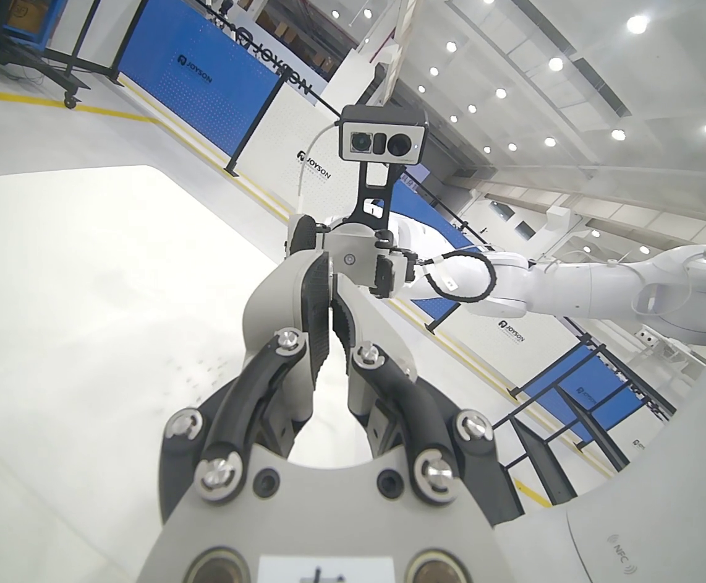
nearer of the point at (144, 43) and the point at (94, 555): point at (94, 555)
closest between the point at (447, 371) and the point at (159, 164): point at (159, 164)
camera depth of the point at (130, 347) (m): 0.30
farther from lens, the point at (473, 166) or the point at (65, 272): point at (473, 166)
the point at (65, 272) distance from the point at (130, 347) (m): 0.12
